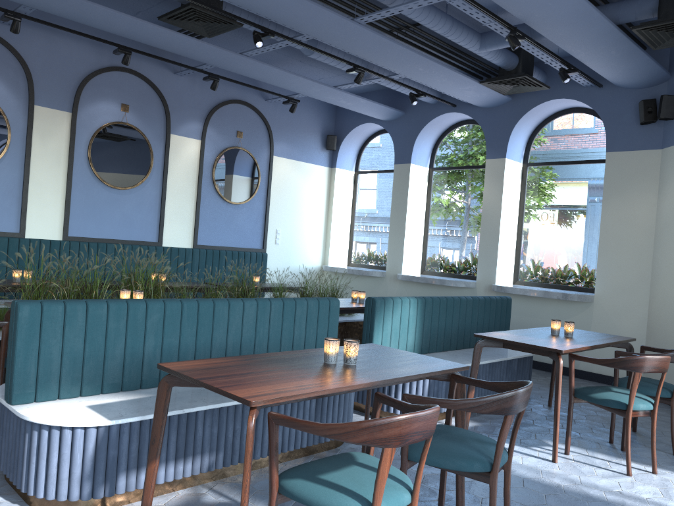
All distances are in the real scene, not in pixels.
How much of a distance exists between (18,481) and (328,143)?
7823mm

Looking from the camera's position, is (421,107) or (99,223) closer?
(99,223)

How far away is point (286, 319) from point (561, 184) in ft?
17.0

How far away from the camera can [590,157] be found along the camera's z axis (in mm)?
7464

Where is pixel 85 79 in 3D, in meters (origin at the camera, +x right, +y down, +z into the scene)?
(-3.04, -2.10, 7.06)

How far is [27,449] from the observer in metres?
2.71

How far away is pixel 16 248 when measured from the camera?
21.6 feet

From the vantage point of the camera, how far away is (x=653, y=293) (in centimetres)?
637

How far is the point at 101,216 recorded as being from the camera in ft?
24.0

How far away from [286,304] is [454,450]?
1718 millimetres

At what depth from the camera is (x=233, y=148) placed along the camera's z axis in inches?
339

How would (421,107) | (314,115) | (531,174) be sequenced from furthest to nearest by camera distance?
(314,115), (421,107), (531,174)

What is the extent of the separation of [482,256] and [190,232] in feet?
13.3

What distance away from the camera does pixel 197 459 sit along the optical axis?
10.0 feet

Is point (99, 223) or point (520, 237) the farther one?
point (520, 237)

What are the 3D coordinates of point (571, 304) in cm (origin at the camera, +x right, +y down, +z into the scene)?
(283, 62, 704)

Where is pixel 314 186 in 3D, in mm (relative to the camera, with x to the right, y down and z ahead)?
(-372, -1127, 9851)

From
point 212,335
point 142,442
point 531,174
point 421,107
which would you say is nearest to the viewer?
point 142,442

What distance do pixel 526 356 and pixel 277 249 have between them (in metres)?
4.82

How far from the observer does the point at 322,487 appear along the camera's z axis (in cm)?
208

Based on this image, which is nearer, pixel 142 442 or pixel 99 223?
pixel 142 442

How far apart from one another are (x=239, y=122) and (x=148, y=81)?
1.51 meters

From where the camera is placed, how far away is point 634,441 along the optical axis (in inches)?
180
